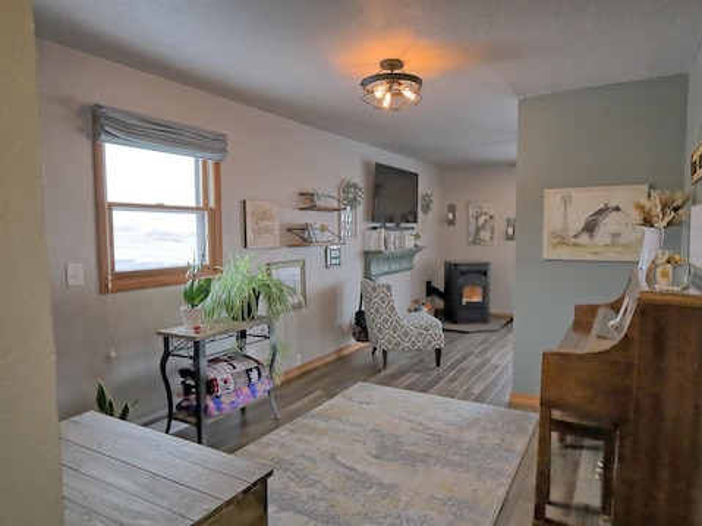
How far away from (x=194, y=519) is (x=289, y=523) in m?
1.11

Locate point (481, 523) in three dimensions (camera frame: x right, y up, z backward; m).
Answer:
(0.62, -1.24, -2.09)

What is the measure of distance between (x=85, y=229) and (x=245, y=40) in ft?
4.77

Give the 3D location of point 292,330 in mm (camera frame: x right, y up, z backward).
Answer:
(-547, -643, -4360)

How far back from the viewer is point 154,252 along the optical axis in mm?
3244

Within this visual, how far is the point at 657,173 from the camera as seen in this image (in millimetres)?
2989

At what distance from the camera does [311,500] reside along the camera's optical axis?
2.35 meters

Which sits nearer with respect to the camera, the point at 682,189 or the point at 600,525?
the point at 600,525

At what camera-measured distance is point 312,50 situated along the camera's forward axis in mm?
2590

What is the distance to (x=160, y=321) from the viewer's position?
325 centimetres

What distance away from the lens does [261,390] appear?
132 inches

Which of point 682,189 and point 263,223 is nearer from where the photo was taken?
point 682,189

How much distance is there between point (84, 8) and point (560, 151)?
306 centimetres

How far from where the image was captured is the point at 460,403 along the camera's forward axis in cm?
355

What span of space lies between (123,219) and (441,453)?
2522 mm

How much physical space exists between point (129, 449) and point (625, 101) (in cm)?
355

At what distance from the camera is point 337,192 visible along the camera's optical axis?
16.2 feet

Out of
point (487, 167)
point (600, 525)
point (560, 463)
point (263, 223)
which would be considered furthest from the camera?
point (487, 167)

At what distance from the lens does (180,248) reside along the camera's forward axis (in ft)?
11.2

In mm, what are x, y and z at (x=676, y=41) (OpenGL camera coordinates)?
(1793, 1219, -2343)

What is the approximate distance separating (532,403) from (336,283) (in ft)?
7.72

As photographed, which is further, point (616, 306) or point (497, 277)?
point (497, 277)

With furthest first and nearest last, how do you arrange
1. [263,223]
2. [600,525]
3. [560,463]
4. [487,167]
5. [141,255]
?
[487,167] > [263,223] > [141,255] > [560,463] > [600,525]
